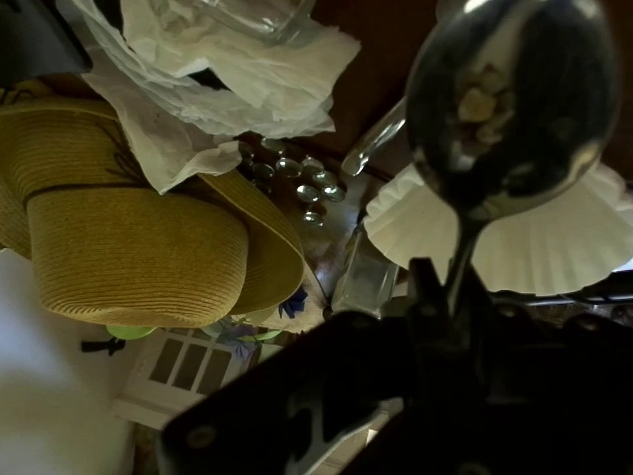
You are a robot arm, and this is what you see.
Can you tell how far the spot at (136, 238) is from the camera? Answer: About 38.7cm.
Tell me: the spot at (501, 262) or the spot at (216, 379), which is nearer the camera? Answer: The spot at (501, 262).
The spot at (122, 187) and the spot at (501, 262): distance? Answer: About 29.6cm.
I'd like the distance from the camera to the spot at (276, 318). Answer: About 68.9cm.
